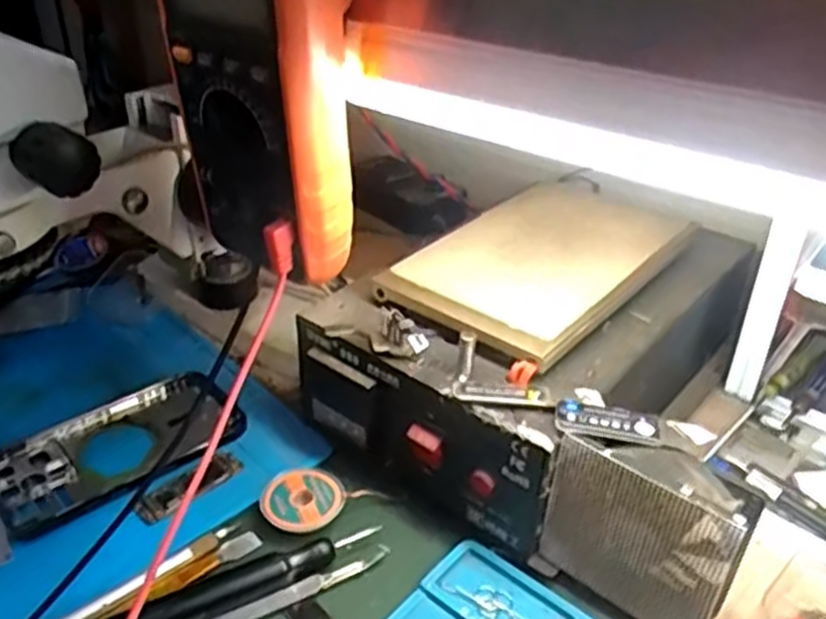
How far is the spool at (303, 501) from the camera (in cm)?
41.8
